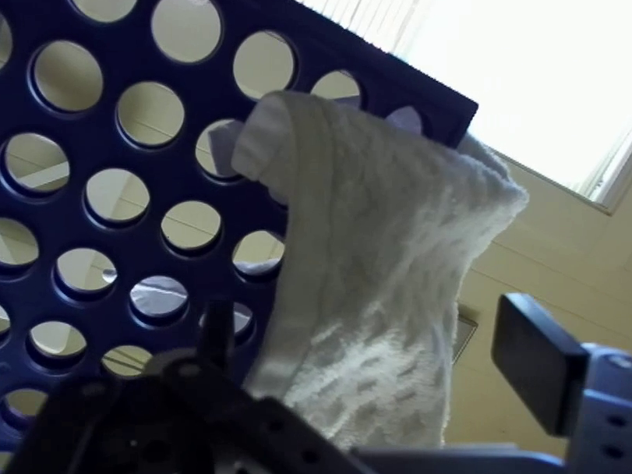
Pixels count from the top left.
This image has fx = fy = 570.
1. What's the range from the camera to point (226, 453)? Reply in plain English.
It's roughly 9 cm from the lens.
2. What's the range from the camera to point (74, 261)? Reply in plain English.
It's roughly 23 cm from the lens.
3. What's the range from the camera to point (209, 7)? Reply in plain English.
It's roughly 21 cm from the lens.
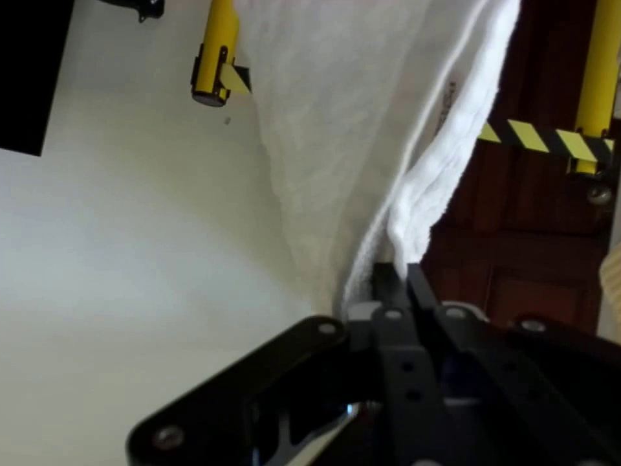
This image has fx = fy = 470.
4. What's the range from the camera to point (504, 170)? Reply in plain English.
It's roughly 142 cm from the lens.
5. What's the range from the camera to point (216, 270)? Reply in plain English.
It's roughly 158 cm from the lens.
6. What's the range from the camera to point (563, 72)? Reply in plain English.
It's roughly 121 cm from the lens.
